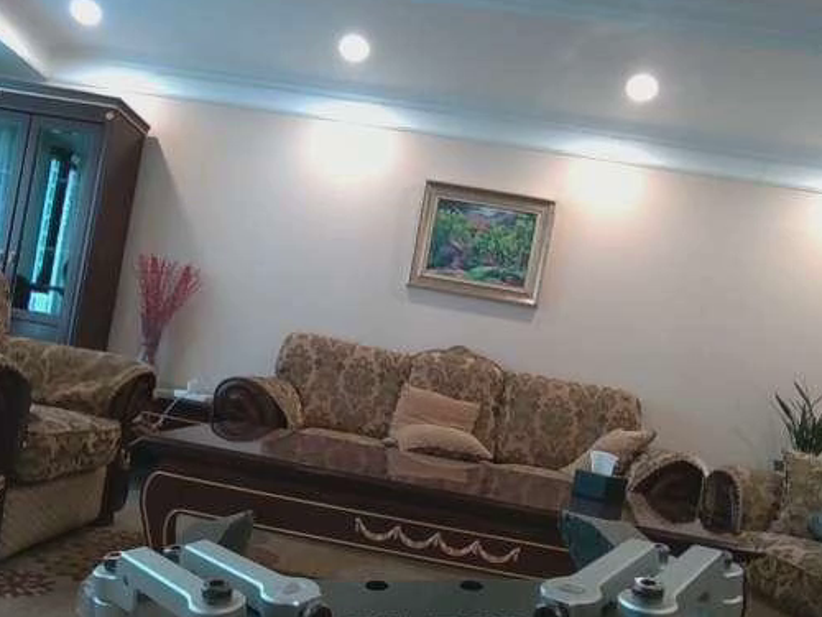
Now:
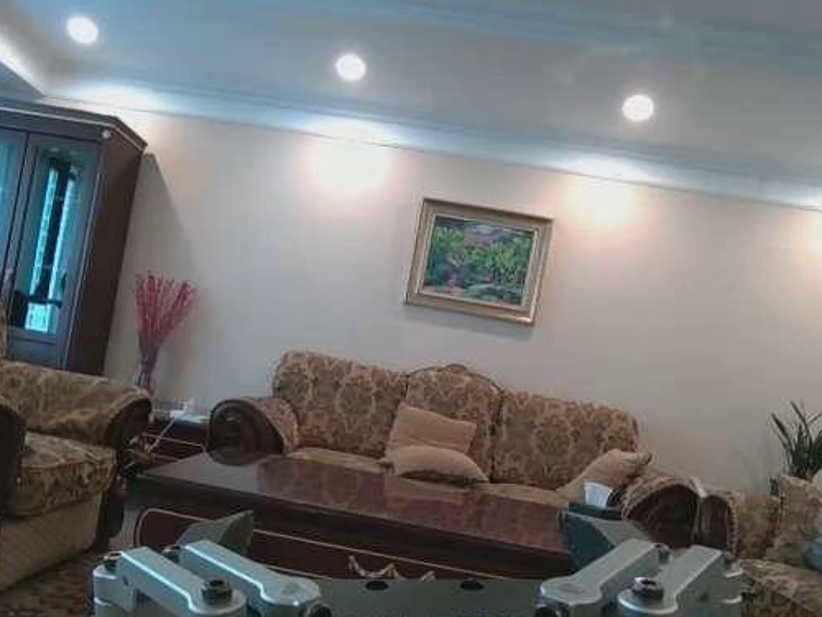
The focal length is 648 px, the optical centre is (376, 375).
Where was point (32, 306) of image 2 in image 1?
[34, 292]
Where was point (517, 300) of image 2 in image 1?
[519, 282]
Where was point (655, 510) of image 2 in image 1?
[659, 486]
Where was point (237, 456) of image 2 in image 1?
[241, 433]
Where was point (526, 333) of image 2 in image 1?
[529, 315]
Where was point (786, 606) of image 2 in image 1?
[792, 574]
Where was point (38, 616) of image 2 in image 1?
[44, 581]
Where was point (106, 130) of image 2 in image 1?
[109, 112]
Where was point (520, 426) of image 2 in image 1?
[523, 407]
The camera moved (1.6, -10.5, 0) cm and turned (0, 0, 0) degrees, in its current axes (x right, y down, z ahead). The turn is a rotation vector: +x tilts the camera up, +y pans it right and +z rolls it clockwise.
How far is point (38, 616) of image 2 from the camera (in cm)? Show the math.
Match in image 1: (44, 581)
Lens distortion: small
With the camera's turn undone = (44, 581) rotated by (0, 0, 0) degrees = (44, 581)
Shift in y = 581 - 616 = -35 px
Pixels from centre = 581 - 375 = 206 px
Depth = (focal length * move down - pixels from centre * move ahead) / shift = (648 * (-10.5) - 206 * 0) / (-35) = (-6804 - 0) / (-35) = -6804 / (-35) = 194.4 cm
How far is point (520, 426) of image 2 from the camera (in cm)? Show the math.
Match in image 1: (523, 407)
Lens distortion: small
With the camera's turn undone = (523, 407) rotated by (0, 0, 0) degrees = (523, 407)
Shift in y = 407 - 426 = -19 px
Pixels from centre = 407 - 375 = 32 px
Depth = (focal length * move down - pixels from centre * move ahead) / shift = (648 * (-10.5) - 32 * 0) / (-19) = (-6804 - 0) / (-19) = -6804 / (-19) = 358.1 cm
